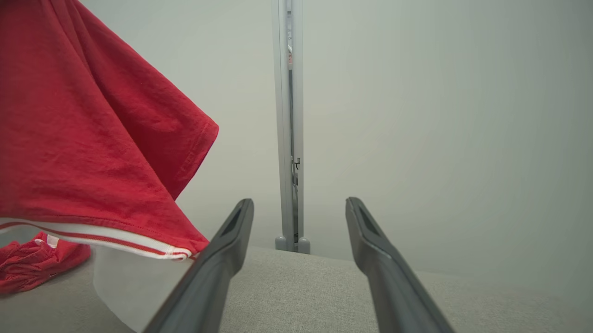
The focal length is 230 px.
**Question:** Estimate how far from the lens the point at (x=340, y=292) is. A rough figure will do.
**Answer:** 32 centimetres.

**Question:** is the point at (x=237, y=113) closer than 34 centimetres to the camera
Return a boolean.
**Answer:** false

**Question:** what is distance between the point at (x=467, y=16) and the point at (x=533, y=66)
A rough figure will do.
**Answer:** Looks like 16 centimetres.

